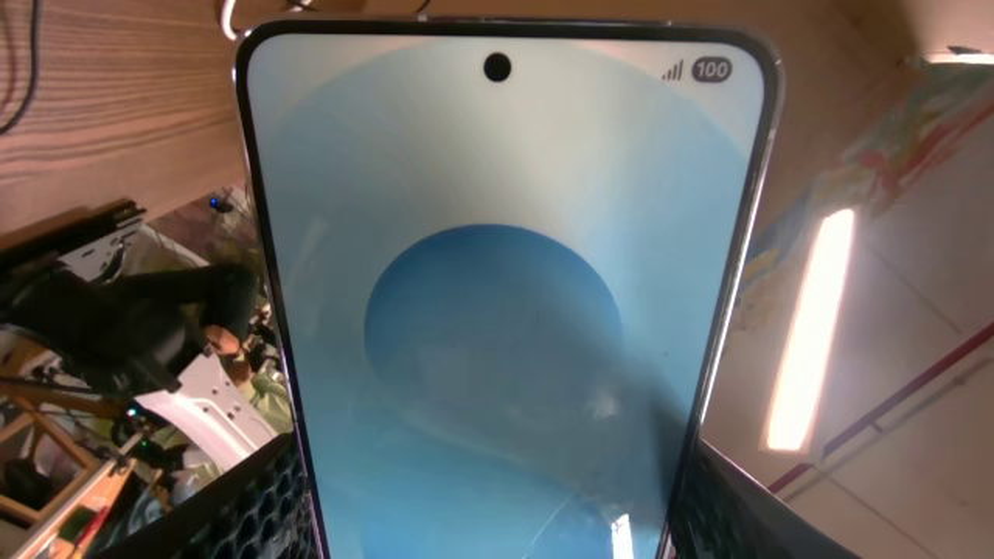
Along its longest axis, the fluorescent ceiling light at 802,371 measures 1.007 m.
